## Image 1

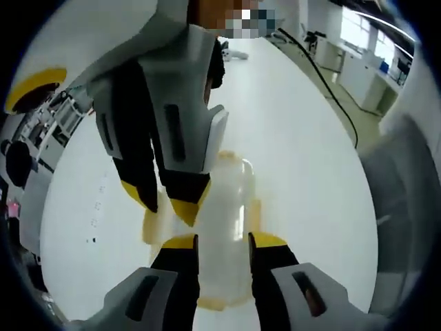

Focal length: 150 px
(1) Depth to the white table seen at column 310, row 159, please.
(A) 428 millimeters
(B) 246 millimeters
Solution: (B) 246 millimeters
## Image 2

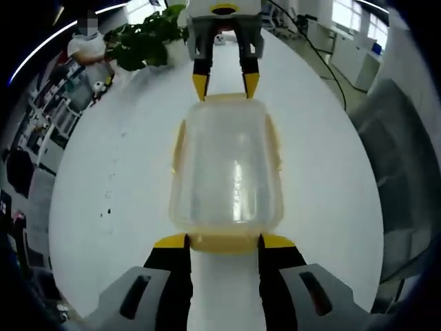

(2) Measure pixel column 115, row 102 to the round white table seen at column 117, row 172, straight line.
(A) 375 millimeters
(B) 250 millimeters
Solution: (A) 375 millimeters
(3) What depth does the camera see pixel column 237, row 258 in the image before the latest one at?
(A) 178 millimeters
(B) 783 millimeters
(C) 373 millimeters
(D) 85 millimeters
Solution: (A) 178 millimeters
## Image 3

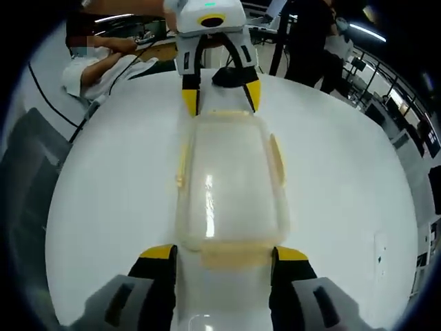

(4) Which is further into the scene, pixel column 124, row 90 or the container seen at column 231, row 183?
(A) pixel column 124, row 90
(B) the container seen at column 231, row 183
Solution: (A) pixel column 124, row 90
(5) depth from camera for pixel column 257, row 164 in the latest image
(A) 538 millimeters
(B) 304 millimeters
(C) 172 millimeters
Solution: (C) 172 millimeters
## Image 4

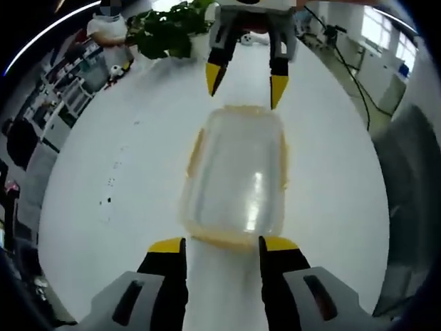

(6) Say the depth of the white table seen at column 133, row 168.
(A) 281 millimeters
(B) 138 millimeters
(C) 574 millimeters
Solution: (A) 281 millimeters
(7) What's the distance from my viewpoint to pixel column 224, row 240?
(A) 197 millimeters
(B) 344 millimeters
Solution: (A) 197 millimeters
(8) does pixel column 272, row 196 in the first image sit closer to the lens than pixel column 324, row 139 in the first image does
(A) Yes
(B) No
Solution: (A) Yes
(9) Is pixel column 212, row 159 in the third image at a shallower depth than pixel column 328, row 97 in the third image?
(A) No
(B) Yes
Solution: (B) Yes
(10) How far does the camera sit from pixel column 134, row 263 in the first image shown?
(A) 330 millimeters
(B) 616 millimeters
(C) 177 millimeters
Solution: (C) 177 millimeters
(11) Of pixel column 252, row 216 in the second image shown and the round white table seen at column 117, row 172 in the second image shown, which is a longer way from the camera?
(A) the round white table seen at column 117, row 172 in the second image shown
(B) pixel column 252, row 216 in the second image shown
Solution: (A) the round white table seen at column 117, row 172 in the second image shown
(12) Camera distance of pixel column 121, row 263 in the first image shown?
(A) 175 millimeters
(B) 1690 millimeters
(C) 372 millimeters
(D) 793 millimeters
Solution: (A) 175 millimeters
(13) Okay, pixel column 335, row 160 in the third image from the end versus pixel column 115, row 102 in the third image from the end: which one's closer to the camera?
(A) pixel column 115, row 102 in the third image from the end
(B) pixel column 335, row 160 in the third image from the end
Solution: (B) pixel column 335, row 160 in the third image from the end
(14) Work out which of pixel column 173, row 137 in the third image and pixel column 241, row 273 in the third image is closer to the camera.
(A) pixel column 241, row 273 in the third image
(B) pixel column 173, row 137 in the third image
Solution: (A) pixel column 241, row 273 in the third image
